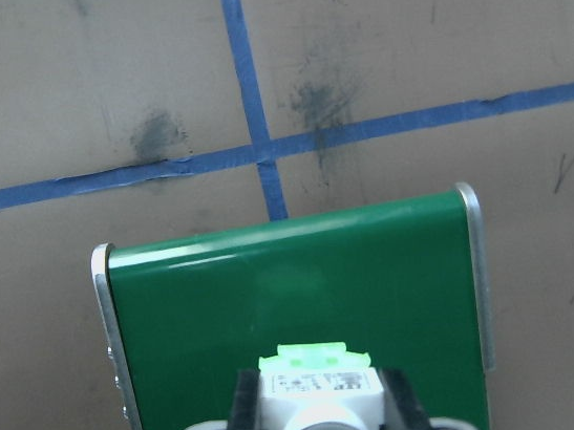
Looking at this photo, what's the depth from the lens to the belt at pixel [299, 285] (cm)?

20.3 cm

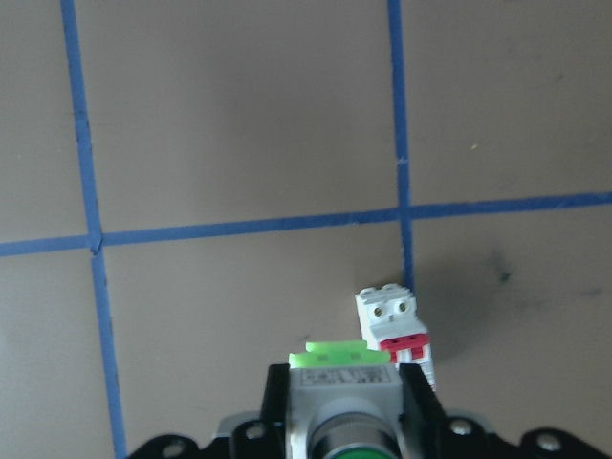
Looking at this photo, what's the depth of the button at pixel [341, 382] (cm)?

13.3 cm

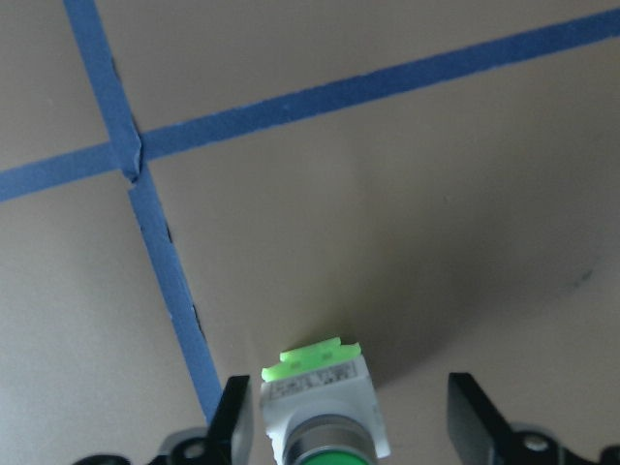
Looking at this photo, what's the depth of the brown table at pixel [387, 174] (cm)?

16.4 cm

